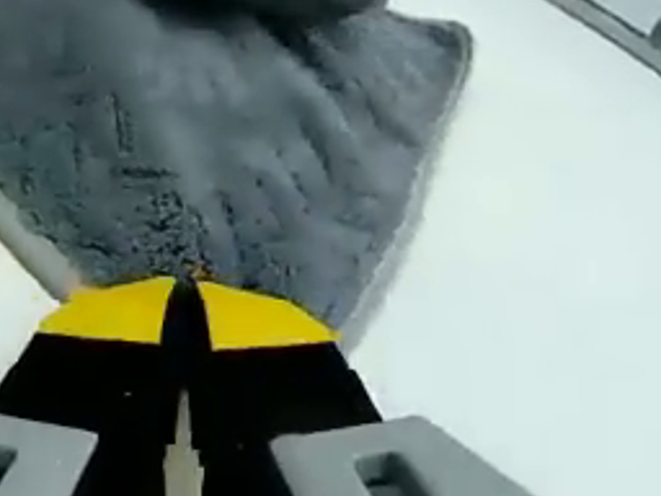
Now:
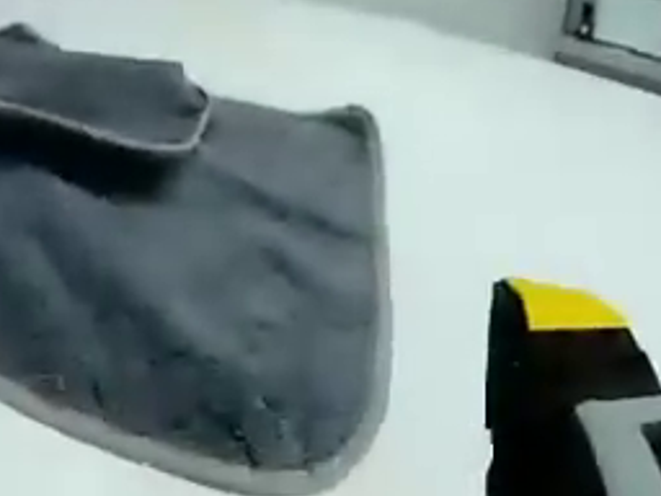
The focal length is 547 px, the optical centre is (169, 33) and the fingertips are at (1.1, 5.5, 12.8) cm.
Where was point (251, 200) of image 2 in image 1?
[310, 62]
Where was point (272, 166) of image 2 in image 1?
[350, 46]
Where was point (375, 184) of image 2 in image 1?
[449, 101]
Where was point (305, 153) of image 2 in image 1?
[388, 47]
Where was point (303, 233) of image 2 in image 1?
[351, 114]
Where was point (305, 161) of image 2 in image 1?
[385, 54]
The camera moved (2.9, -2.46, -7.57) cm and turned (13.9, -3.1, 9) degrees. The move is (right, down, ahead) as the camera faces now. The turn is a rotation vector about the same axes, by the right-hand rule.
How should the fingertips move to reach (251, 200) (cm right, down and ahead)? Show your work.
In image 1: (310, 62)
Lens distortion: small
Without the rotation = (310, 62) rotated by (-13.9, 3.1, -9) degrees = (362, 174)
Parallax in x = 362 - 251 = 111 px
Pixels from centre = 362 - 169 = 193 px
Depth = (focal length * move right - pixels from centre * move ahead) / parallax = (547 * 2.9 - 193 * (-7.57)) / 111 = (1586.3 - (-1461.01)) / 111 = 3047.31 / 111 = 27.5 cm
Right of the camera ≈ 4.3 cm
Down from the camera ≈ 8.7 cm
Offset = (right, down, depth) - fingertips = (4.3, 8.7, 27.5) - (1.1, 5.5, 12.8) = (3.2, 3.2, 14.7) cm
Would closing now pinch that exact spot? no
